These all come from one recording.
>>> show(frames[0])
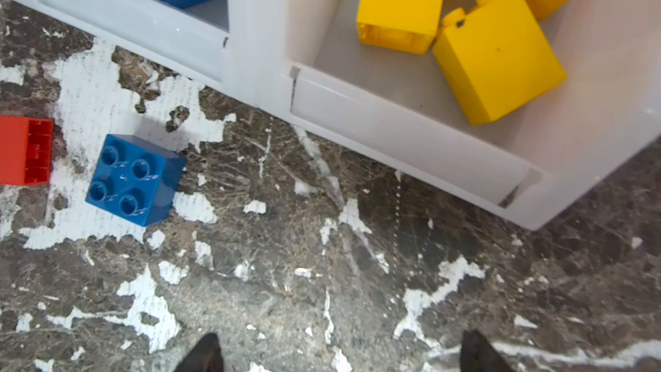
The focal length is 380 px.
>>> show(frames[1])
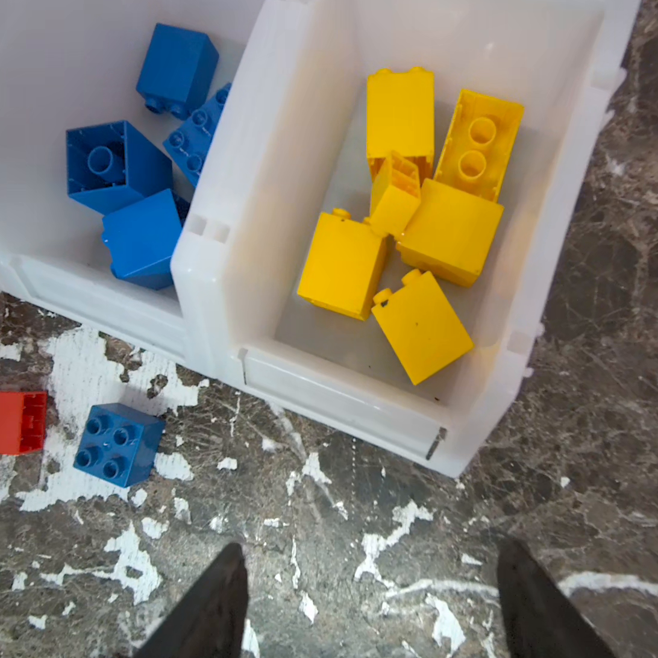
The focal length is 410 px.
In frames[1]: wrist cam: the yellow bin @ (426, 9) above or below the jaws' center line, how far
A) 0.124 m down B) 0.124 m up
B
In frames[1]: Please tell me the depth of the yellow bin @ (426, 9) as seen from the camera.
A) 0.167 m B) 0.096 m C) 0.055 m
A
